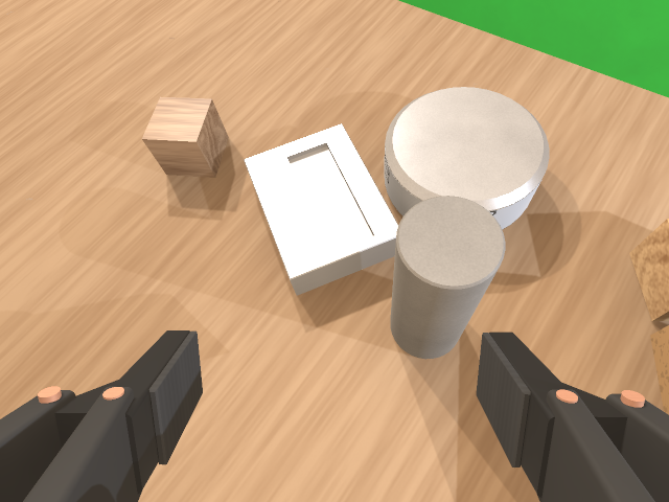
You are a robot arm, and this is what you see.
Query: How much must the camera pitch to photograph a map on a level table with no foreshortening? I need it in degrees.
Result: 28
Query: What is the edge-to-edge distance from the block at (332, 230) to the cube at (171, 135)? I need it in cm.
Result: 2.4
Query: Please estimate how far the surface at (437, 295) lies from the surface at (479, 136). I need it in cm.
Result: 12.3
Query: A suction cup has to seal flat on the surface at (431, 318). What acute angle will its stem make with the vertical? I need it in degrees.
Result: 90
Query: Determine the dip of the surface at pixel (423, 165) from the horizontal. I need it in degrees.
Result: 0
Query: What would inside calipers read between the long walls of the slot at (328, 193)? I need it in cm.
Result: 2.5
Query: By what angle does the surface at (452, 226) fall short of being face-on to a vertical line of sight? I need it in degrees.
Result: 0
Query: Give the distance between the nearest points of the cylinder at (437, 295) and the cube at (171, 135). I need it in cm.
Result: 14.0
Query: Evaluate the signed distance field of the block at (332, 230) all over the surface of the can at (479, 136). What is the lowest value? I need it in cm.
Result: 0.8
